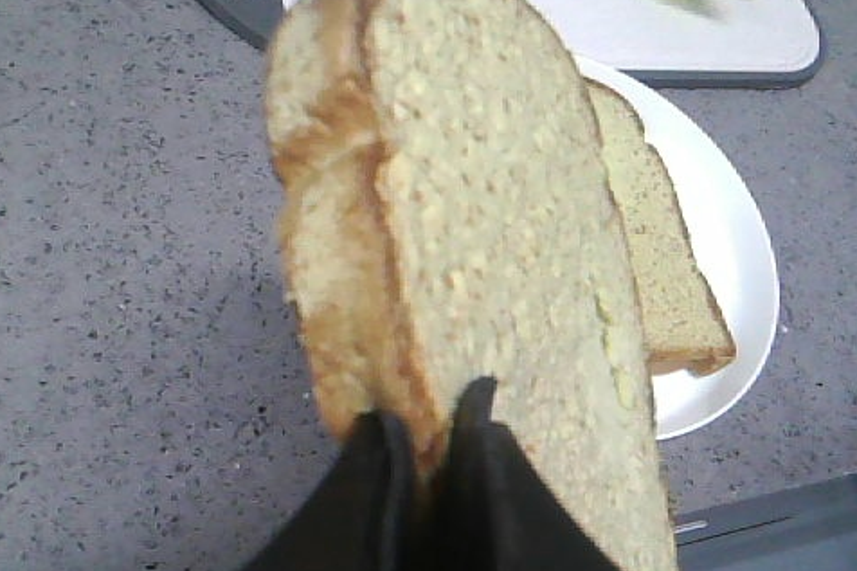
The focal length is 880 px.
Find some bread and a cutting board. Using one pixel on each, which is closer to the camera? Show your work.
Bread: at (688, 337), depth ~ 34.8 cm
Cutting board: at (749, 42), depth ~ 47.4 cm
Comparison: 34.8 < 47.4
Closer to the camera: bread
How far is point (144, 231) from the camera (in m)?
0.32
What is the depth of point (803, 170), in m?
0.45
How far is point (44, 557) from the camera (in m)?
0.26
